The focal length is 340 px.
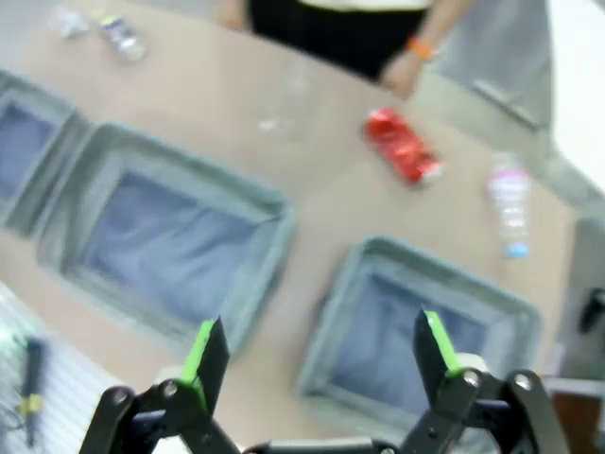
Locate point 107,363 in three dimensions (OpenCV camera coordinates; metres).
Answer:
(-0.266, 0.178, 0.402)

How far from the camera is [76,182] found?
391mm

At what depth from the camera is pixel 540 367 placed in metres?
0.441

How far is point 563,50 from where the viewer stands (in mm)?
662

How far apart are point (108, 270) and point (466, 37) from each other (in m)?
1.778

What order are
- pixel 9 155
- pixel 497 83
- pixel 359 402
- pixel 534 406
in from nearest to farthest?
pixel 534 406
pixel 359 402
pixel 9 155
pixel 497 83

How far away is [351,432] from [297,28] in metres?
0.671

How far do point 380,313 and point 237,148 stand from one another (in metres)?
0.306

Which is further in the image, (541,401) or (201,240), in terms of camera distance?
(201,240)

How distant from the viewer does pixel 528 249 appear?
1.629 feet

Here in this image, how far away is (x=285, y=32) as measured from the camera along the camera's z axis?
59.3 cm

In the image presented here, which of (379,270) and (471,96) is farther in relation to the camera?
(471,96)

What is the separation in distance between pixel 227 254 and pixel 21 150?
0.428 metres

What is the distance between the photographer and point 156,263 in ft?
1.425

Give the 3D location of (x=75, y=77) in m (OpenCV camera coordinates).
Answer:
(-0.415, -0.290, 0.494)

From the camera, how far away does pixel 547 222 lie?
0.515 m

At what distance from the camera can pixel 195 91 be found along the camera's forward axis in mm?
507

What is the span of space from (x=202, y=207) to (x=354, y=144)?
0.242m

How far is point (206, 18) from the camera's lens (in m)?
1.614

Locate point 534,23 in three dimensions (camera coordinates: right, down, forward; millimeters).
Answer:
(1063, -960, 1091)

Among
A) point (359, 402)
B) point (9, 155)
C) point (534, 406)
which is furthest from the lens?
point (9, 155)

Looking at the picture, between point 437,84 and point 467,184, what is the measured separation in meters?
1.445

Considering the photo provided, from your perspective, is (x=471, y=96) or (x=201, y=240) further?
(x=471, y=96)
